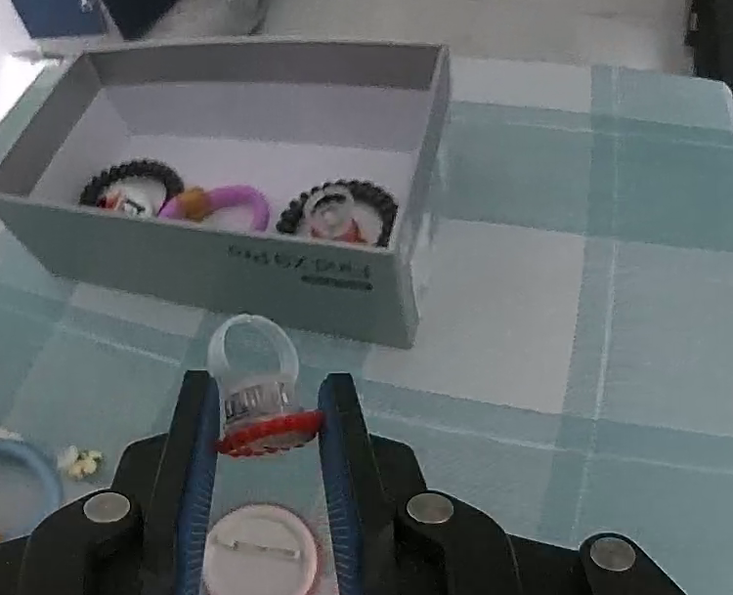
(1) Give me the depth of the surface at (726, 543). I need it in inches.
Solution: 6.4 in
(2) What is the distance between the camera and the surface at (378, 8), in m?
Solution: 1.076 m
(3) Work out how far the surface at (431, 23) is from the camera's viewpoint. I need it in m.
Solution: 1.027 m
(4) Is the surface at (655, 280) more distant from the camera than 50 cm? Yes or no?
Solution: no
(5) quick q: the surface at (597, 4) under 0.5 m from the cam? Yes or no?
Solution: no
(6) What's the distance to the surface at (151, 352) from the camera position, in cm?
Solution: 23.8 cm
